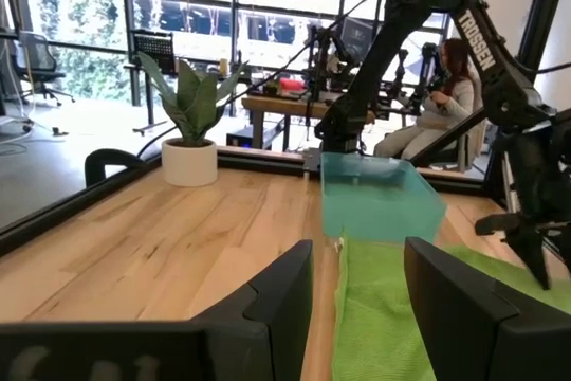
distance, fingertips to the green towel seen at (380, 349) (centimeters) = 23.5
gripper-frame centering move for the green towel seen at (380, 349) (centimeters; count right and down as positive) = 3.9, 18.1
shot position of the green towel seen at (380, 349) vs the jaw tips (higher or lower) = lower
